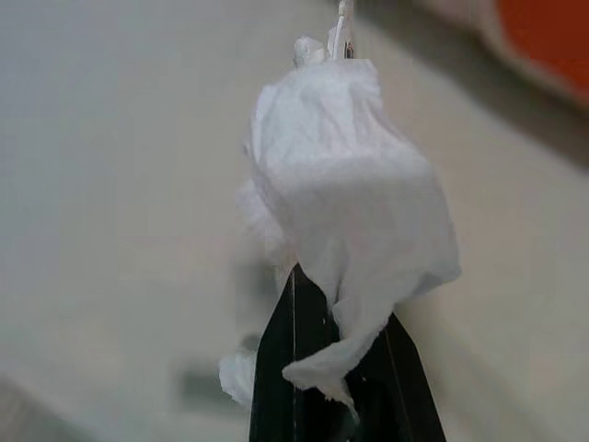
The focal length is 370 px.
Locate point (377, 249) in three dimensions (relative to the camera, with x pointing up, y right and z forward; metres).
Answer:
(-0.007, 0.016, 0.074)

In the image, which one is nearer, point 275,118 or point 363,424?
point 363,424

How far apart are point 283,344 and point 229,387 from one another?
1.59 inches

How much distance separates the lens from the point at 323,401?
63 mm

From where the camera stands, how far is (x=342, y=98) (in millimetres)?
93

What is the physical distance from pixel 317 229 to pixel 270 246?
0.02 m

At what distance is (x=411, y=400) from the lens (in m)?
0.06

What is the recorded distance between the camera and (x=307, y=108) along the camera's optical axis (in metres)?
0.09

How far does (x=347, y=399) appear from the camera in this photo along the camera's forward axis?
0.06m

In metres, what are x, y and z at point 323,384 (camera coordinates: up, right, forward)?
(-0.029, 0.005, 0.063)

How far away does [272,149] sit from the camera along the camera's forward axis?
9.0 centimetres

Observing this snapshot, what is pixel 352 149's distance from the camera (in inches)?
3.45

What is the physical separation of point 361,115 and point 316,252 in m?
0.04

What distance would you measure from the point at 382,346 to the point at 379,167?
3.8 cm

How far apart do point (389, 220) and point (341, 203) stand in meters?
0.01

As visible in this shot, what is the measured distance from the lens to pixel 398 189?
3.12 inches

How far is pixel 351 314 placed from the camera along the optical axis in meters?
0.07

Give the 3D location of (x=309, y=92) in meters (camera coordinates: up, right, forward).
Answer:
(0.032, 0.003, 0.096)

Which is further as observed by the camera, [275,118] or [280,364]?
[275,118]
